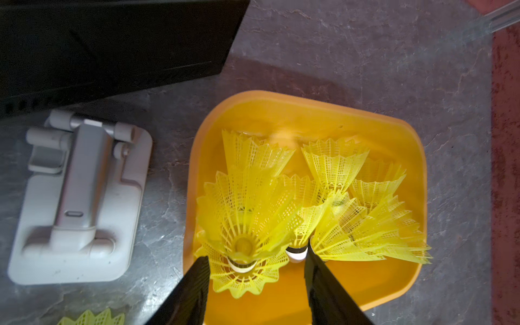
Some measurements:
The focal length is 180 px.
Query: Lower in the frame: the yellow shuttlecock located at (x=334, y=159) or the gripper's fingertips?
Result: the gripper's fingertips
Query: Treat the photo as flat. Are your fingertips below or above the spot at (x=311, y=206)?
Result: below
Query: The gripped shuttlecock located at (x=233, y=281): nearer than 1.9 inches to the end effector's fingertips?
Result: yes
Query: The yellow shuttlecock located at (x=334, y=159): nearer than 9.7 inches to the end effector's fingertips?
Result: yes
